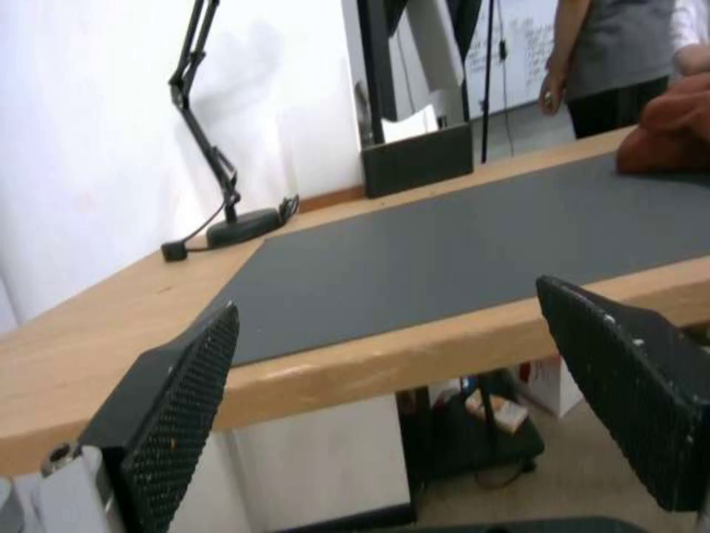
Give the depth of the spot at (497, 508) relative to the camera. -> 103.1 cm.
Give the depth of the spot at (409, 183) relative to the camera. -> 77.4 cm.
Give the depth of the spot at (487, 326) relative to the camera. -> 26.0 cm.
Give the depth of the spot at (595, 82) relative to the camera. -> 118.5 cm.
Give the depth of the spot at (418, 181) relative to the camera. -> 77.5 cm.
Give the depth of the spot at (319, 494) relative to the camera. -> 105.4 cm.
